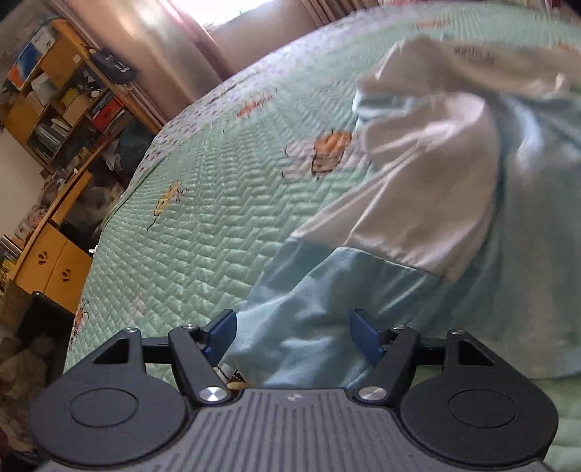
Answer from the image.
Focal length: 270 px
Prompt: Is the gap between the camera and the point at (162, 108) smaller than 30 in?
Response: Nope.

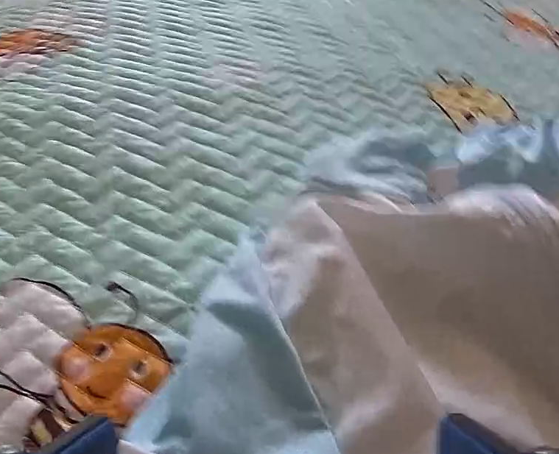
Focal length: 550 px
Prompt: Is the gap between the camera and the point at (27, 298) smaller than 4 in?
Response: Nope.

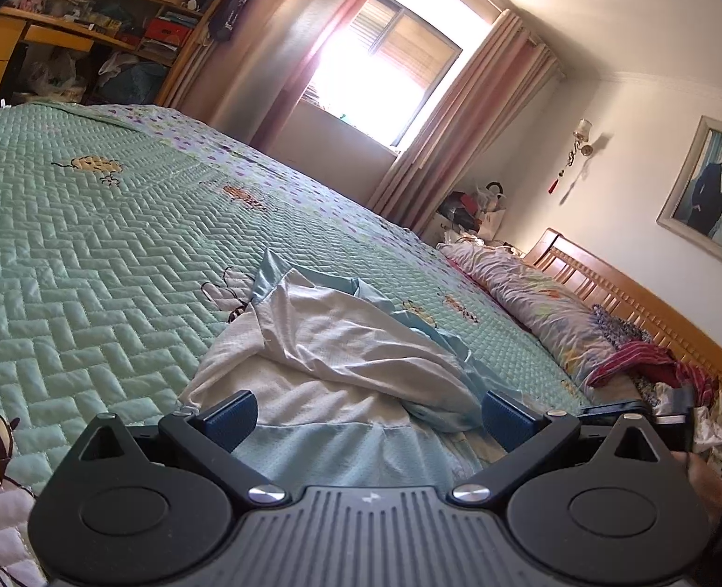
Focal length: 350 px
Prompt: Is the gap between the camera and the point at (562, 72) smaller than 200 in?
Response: Yep.

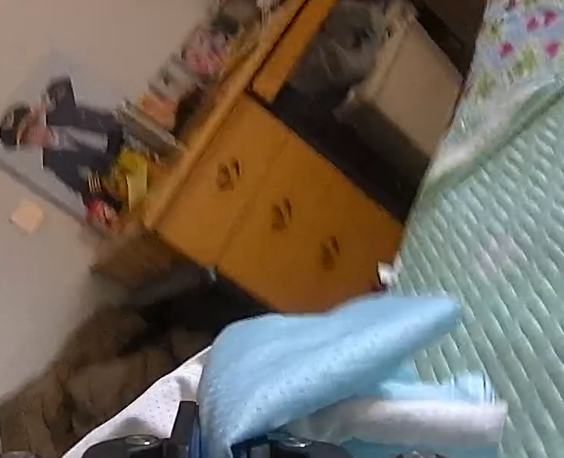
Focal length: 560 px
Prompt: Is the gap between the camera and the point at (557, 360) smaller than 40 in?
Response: Yep.

